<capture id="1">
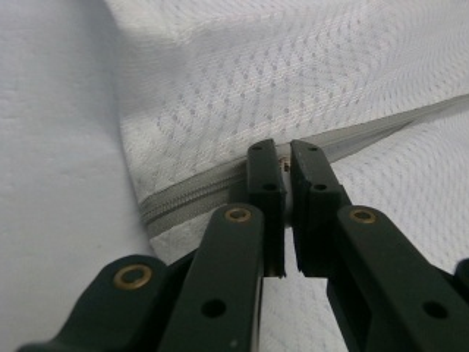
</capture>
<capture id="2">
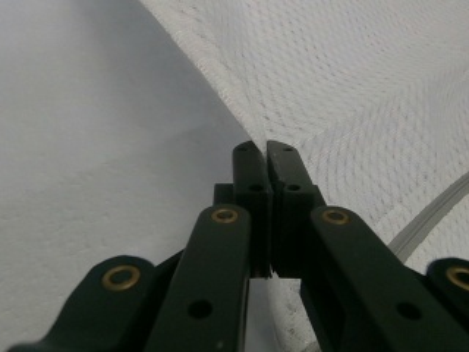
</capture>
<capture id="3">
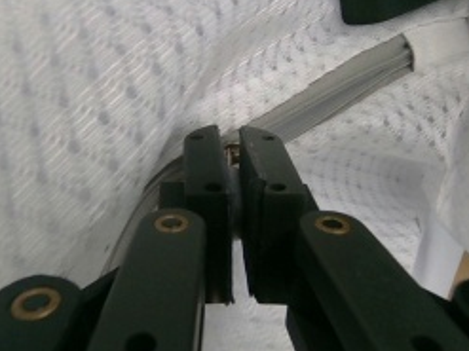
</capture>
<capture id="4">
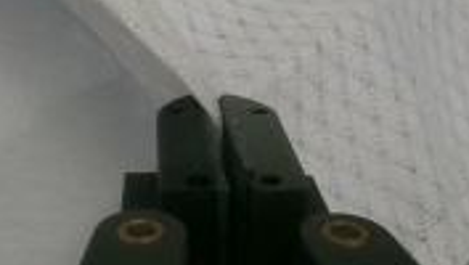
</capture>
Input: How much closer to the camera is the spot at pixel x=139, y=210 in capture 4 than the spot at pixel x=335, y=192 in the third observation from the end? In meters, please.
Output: 0.067 m
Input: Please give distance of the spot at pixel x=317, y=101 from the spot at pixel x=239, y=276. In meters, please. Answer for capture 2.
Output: 0.130 m
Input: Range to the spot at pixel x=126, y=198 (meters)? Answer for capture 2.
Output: 0.116 m
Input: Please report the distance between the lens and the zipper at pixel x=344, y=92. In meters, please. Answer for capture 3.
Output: 0.141 m
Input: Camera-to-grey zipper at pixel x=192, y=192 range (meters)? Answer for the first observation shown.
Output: 0.102 m
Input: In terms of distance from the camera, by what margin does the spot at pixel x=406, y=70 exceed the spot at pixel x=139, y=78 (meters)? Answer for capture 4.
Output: 0.045 m
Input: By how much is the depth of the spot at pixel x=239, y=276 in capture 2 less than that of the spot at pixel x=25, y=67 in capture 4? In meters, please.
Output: 0.056 m
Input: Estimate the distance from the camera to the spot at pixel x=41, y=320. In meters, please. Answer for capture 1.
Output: 0.088 m
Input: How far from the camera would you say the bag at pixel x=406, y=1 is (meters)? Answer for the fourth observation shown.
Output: 0.165 m
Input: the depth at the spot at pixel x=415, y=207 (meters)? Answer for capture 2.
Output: 0.162 m
